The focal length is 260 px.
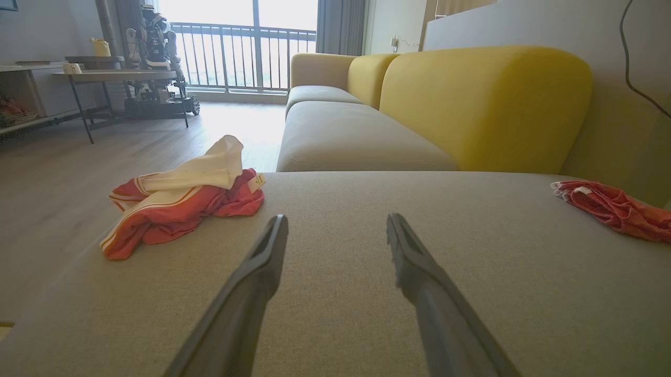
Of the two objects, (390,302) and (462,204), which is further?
(462,204)

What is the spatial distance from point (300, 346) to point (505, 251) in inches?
11.18

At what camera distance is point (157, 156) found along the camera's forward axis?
1650 mm

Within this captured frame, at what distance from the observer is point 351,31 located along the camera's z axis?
11.358 ft

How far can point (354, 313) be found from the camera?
0.249 metres

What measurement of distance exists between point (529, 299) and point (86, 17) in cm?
411.3

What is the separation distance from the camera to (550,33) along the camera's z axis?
2.767ft

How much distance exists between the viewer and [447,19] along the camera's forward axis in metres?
1.497

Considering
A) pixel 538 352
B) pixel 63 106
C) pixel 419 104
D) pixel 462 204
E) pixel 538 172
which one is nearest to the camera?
pixel 538 352

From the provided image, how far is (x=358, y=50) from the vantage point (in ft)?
11.717

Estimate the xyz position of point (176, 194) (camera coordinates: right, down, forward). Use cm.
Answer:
(-22.5, -0.7, 35.8)

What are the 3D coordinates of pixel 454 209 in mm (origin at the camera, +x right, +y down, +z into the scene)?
(193, 16, 418)

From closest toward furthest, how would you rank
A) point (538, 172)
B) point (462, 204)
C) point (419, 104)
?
point (462, 204), point (538, 172), point (419, 104)

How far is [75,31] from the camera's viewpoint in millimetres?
2360

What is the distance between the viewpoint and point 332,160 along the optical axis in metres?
0.759

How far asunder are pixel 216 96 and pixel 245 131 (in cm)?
183.4

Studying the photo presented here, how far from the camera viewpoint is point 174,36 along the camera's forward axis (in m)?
2.477

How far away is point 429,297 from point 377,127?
1.065 m

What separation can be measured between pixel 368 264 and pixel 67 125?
3.159 metres

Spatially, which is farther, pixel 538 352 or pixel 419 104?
pixel 419 104

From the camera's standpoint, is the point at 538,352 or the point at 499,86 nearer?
the point at 538,352

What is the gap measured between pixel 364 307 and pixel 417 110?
1128 millimetres

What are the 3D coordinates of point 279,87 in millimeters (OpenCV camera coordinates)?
(-859, -1721, 3892)
